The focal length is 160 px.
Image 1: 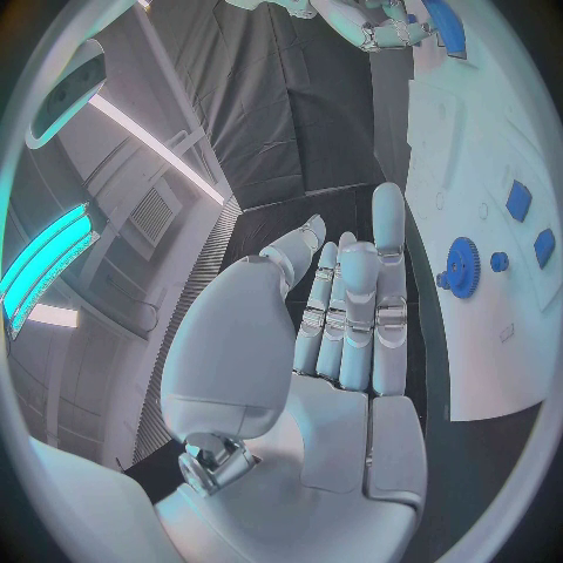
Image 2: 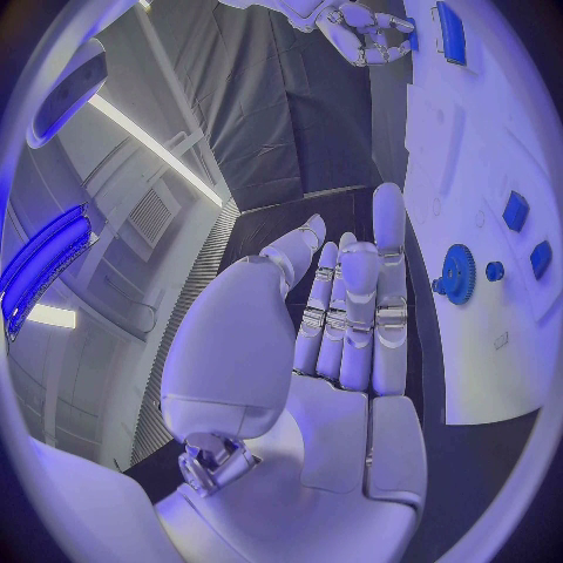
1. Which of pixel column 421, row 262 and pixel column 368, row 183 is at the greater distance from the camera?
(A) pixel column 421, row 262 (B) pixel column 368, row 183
B
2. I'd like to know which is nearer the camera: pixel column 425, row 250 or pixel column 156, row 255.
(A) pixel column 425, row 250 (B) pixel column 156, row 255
A
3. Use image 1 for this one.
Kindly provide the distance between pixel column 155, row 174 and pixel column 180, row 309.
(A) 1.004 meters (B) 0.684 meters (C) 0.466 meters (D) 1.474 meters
A
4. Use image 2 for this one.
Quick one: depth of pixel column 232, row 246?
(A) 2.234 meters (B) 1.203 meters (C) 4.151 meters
B
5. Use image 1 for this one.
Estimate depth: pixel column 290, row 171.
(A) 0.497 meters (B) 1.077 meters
B
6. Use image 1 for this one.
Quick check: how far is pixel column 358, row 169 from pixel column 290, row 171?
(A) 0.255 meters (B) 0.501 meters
B
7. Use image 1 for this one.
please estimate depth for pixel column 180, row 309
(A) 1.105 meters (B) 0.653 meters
A
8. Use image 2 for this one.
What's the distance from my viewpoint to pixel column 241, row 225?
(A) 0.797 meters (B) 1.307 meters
B
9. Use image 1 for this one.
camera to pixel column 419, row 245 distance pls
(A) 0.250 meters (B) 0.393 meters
A
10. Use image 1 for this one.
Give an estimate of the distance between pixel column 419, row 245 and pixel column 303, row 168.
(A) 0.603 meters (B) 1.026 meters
B
